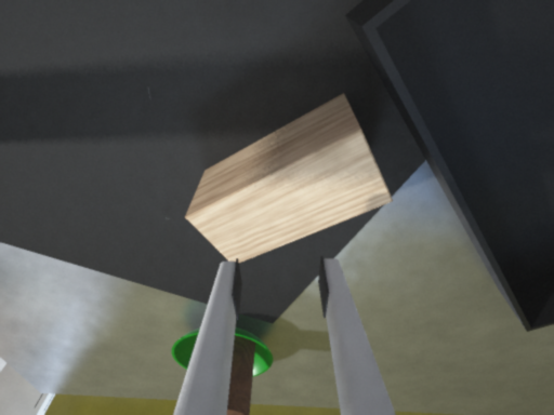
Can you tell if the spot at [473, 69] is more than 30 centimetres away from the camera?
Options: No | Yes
No
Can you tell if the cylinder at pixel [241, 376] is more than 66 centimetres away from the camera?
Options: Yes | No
No
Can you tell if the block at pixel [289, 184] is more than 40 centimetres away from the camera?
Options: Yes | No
No
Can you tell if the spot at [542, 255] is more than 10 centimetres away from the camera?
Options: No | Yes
Yes
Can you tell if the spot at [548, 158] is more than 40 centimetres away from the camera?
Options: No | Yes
No
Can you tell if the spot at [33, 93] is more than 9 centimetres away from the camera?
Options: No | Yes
Yes
